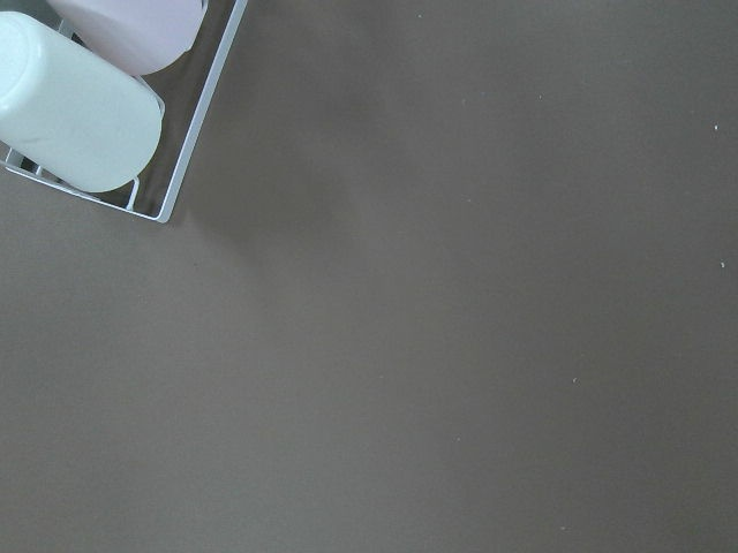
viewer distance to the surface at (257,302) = 39.7 cm
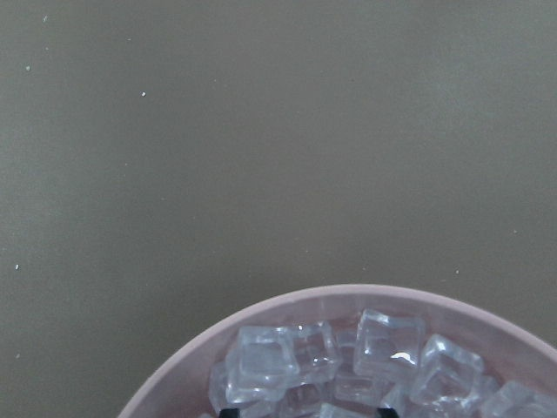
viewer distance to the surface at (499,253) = 23.3 cm
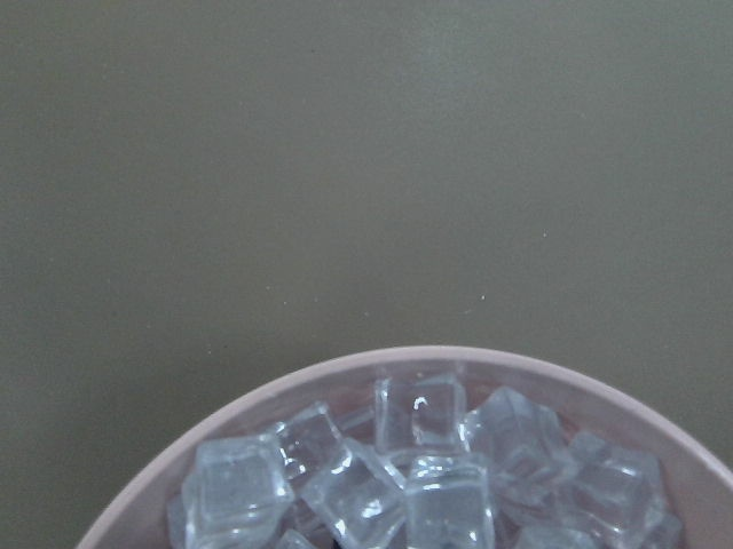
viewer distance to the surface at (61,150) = 25.3 cm
